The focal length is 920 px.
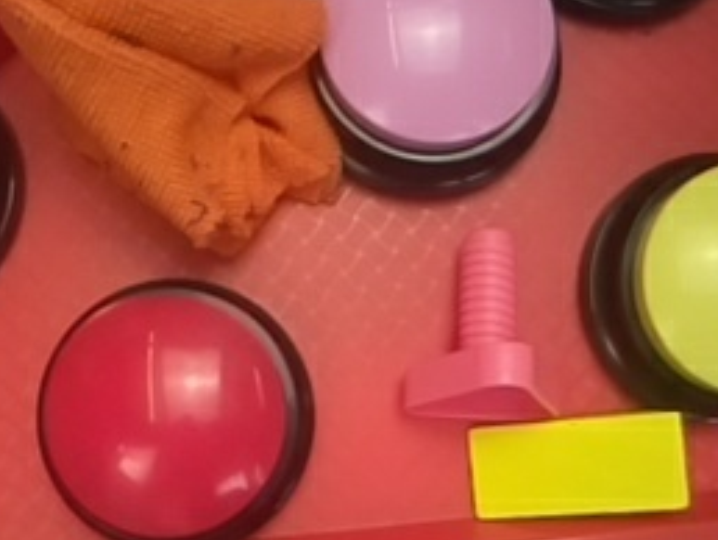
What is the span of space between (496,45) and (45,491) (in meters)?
0.193

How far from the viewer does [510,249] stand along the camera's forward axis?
29.2 cm

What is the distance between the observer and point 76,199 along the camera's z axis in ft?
0.979

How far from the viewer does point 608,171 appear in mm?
312

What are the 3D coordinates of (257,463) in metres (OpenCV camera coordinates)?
(-0.029, 0.055, 0.260)

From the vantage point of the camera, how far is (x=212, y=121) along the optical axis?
26.0cm

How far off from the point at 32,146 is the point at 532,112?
0.519ft

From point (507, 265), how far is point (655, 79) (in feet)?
0.283

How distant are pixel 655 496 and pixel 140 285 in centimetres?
17.1

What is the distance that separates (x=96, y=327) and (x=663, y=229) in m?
0.169

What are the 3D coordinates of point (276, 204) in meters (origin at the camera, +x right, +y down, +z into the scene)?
(-0.026, -0.021, 0.300)

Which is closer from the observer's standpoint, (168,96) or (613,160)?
(168,96)

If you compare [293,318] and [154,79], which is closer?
[154,79]

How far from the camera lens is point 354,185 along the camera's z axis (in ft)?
0.997

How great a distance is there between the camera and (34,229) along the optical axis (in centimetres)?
29.6

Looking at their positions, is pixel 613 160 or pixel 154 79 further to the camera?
pixel 613 160

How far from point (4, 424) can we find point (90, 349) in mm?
50

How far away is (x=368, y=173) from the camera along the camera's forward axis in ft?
0.969

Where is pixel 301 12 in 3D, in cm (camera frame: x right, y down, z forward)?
(-1.5, -6.9, 25.7)

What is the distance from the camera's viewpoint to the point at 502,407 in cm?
27.4

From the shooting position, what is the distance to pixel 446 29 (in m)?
0.279
